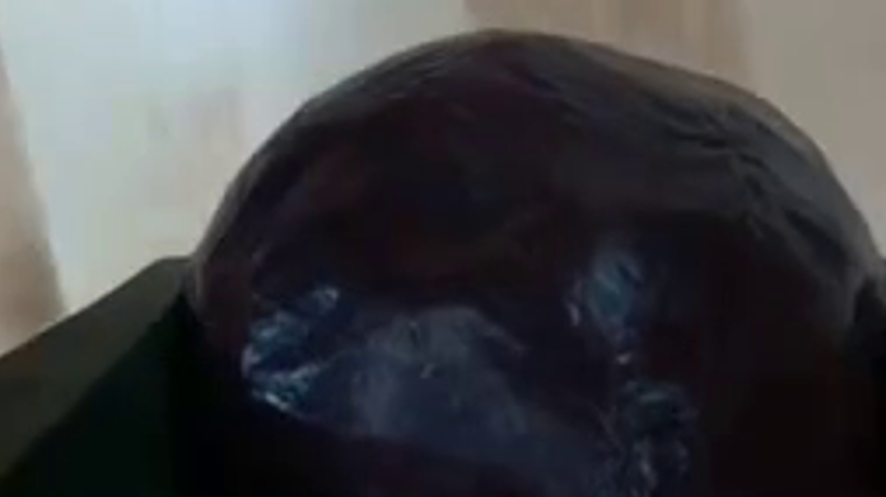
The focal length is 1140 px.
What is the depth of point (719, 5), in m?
0.194
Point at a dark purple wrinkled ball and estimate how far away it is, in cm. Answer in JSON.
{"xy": [541, 285], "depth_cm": 8.5}
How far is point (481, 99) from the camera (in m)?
0.094
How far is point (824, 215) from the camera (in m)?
0.095
